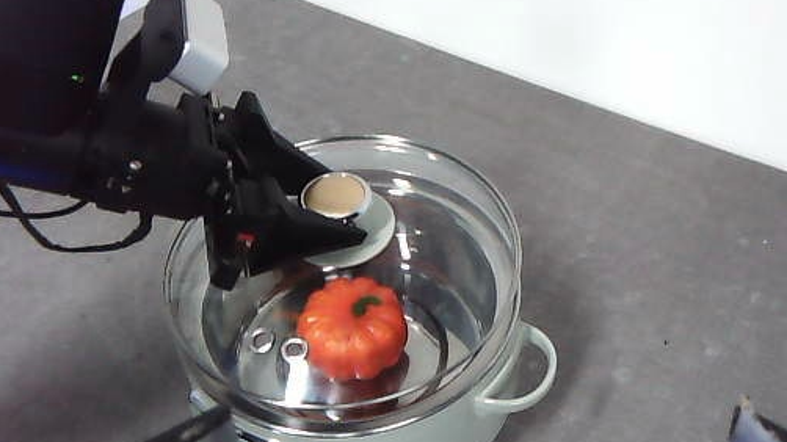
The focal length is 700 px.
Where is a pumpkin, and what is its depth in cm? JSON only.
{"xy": [351, 325], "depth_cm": 50.4}
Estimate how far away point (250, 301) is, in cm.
55.6
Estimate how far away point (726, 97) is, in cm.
76.9
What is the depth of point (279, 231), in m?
0.442
